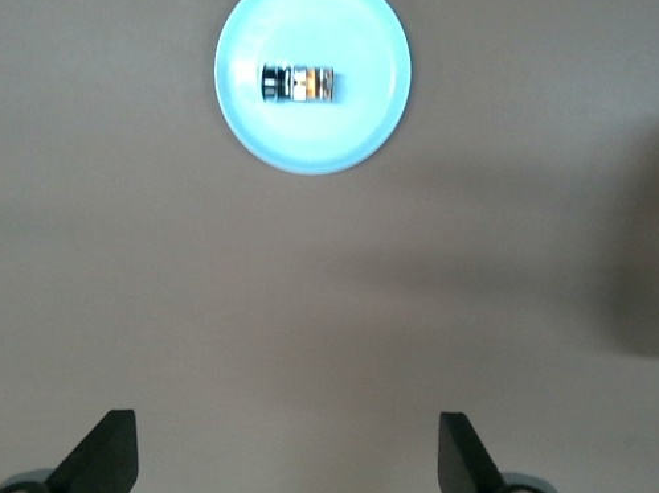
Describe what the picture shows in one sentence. A light blue plate holding a small black, silver and gold cylindrical object sits on a plain grey surface, with two dark gripper fingers at the bottom edge.
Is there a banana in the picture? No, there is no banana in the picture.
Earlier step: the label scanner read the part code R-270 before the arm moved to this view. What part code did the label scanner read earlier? R-270
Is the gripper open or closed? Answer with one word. Open
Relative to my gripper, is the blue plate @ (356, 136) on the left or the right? Right.
